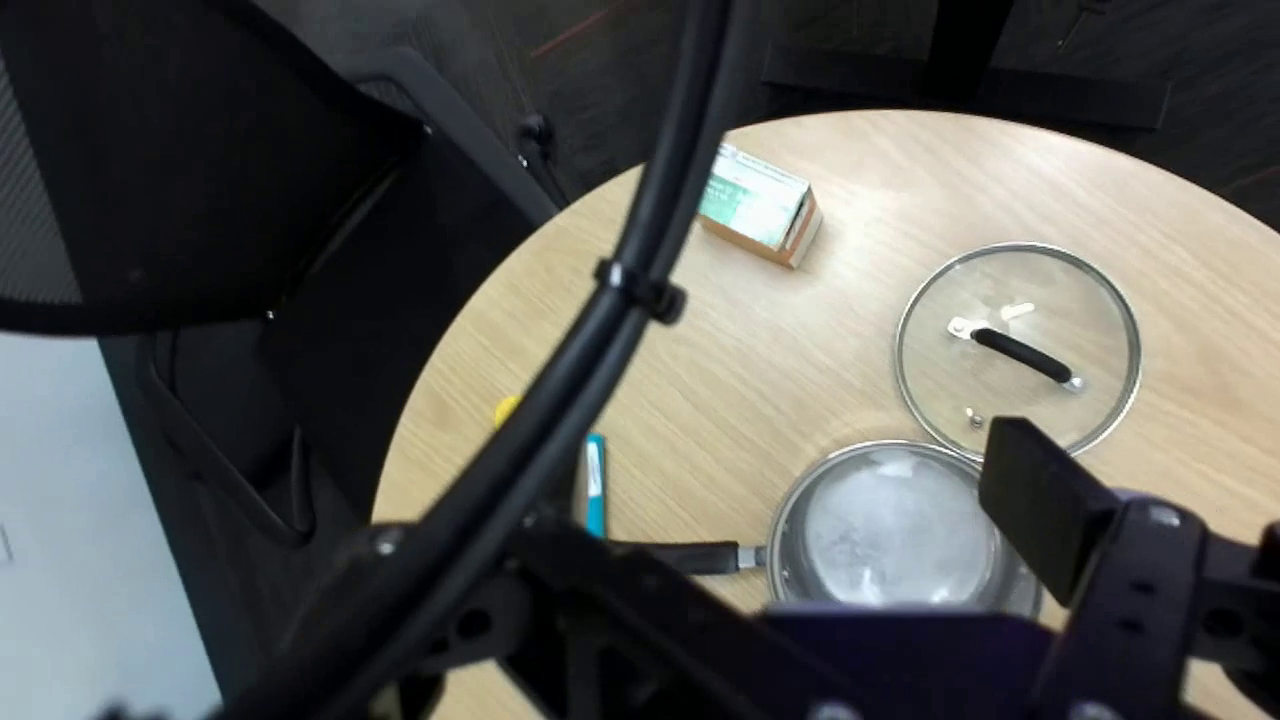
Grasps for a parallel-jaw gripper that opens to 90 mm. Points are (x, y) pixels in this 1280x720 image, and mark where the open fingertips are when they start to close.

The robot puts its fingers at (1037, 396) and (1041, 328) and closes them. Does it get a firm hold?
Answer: Yes

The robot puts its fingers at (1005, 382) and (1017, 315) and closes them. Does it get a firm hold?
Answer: Yes

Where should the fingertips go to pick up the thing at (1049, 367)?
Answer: [[1007, 373], [1032, 333]]

